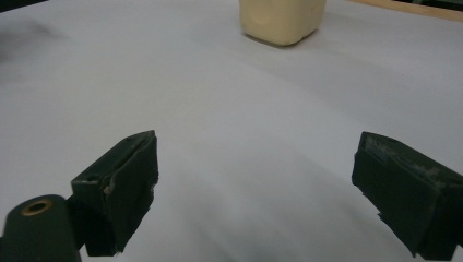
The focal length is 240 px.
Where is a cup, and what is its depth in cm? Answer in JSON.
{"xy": [282, 19], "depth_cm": 24.7}
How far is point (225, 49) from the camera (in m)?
0.282
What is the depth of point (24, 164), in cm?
18.1
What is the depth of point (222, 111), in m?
0.206
